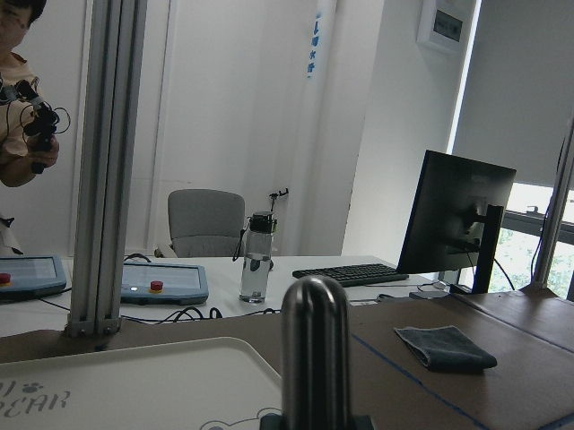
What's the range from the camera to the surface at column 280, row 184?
around 2.94m
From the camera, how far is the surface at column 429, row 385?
around 0.59m
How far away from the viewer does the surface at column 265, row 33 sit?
around 2.69m
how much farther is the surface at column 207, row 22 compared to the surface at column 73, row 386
around 2.03m
